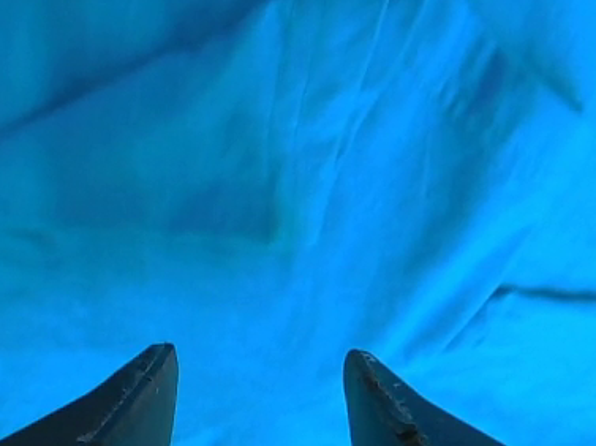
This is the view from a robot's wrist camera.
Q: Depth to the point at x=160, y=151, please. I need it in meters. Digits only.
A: 0.154
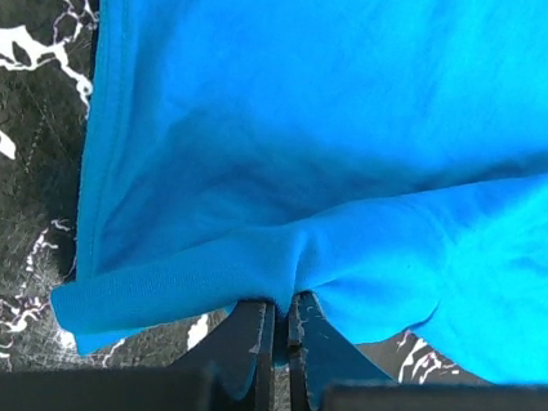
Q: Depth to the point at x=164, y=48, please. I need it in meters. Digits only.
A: 0.187
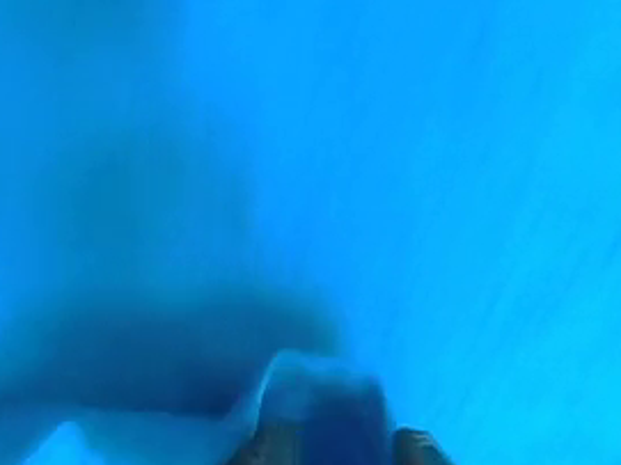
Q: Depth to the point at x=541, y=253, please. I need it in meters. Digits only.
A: 0.222
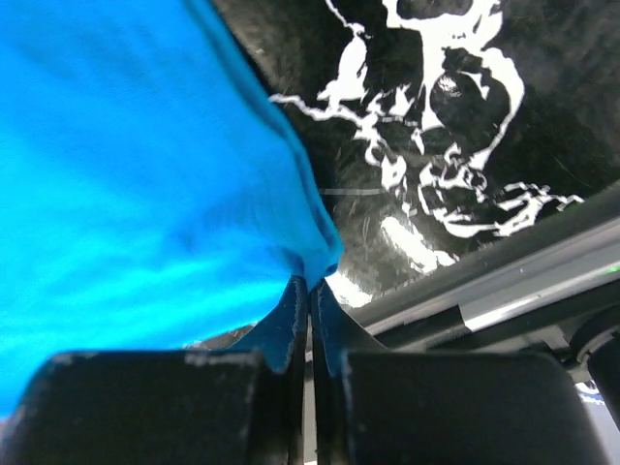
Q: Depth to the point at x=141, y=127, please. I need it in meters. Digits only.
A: 0.114
